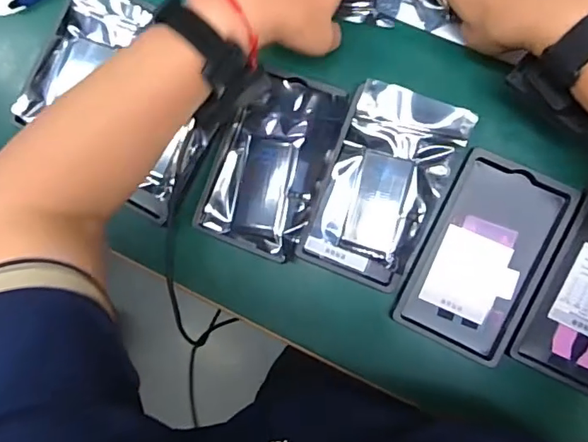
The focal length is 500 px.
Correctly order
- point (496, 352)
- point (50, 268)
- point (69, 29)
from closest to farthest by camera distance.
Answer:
point (50, 268)
point (496, 352)
point (69, 29)

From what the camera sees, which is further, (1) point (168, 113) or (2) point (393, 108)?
(2) point (393, 108)

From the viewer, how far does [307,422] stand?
0.995 ft

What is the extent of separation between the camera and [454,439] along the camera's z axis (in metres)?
0.303

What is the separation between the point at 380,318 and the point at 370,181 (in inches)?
4.61

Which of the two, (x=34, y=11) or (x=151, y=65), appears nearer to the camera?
(x=151, y=65)

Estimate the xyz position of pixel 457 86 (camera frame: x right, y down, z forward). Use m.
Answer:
(0.141, -0.115, 0.432)

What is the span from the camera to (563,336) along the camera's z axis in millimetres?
411

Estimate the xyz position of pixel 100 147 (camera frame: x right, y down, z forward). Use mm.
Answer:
(-121, -46, 314)

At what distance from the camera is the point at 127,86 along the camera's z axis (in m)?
0.323

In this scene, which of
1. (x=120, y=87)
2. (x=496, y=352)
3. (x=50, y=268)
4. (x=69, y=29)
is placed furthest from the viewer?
(x=69, y=29)

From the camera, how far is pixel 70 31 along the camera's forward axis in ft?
1.553

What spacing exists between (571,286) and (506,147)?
126 mm

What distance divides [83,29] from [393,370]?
0.418 m

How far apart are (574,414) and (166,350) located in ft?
1.334

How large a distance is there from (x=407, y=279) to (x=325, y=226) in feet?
0.272

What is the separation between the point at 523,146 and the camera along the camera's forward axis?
1.387 feet

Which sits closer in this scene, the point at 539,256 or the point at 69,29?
the point at 539,256

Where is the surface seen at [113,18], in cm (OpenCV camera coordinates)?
(-17.0, -19.0, 47.2)

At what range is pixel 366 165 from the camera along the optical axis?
43.2 centimetres

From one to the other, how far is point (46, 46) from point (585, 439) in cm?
58.4

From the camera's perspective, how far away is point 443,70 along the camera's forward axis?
1.422 ft

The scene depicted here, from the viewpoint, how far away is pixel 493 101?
425mm
